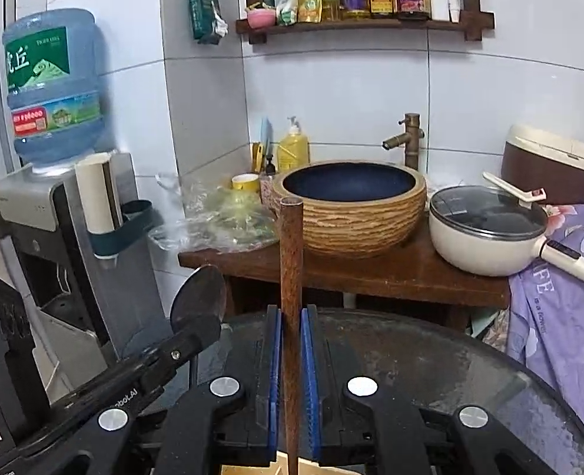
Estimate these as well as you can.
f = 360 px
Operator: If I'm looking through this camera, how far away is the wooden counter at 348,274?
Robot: Approximately 768 millimeters
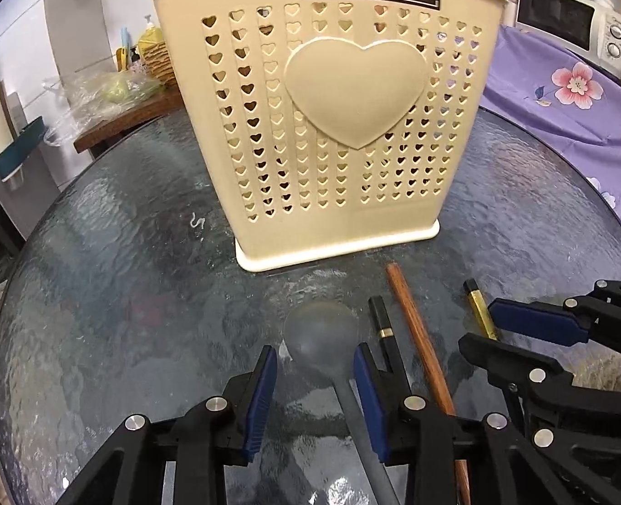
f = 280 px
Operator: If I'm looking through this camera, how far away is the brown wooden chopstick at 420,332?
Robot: Approximately 126 millimeters
